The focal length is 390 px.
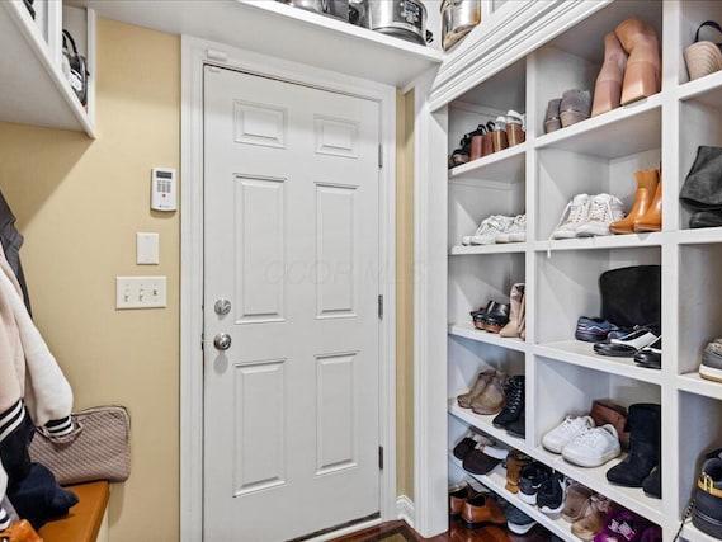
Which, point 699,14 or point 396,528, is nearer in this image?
point 699,14

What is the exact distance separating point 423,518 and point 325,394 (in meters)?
0.70

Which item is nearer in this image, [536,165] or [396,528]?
[536,165]

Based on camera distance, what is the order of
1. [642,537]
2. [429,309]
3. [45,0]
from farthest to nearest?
1. [429,309]
2. [642,537]
3. [45,0]

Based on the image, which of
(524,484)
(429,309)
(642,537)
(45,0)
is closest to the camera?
(45,0)

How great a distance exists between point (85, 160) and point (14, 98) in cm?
28

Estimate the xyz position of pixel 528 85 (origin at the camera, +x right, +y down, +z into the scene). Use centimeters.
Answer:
(60, -67, 144)

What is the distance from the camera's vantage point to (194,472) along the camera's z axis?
1.48 meters

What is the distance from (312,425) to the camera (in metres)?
1.71

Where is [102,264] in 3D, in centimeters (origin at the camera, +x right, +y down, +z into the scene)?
(-93, -2, 136)

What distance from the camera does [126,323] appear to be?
1396 millimetres

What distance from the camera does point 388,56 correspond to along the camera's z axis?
1.61 meters

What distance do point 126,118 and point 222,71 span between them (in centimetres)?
41

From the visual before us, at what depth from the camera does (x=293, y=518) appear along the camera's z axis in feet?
5.45

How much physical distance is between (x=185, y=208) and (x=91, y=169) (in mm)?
334

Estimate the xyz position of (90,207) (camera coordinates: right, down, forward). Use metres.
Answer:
(-0.96, -0.23, 1.35)

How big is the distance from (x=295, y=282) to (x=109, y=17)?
1.18m

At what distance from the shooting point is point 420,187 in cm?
178

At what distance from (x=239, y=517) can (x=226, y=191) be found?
4.32 ft

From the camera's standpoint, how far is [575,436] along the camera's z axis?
4.38 ft

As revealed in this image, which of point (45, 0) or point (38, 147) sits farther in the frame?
point (38, 147)

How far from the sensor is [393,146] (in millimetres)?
1873

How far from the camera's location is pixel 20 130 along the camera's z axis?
1.27 metres
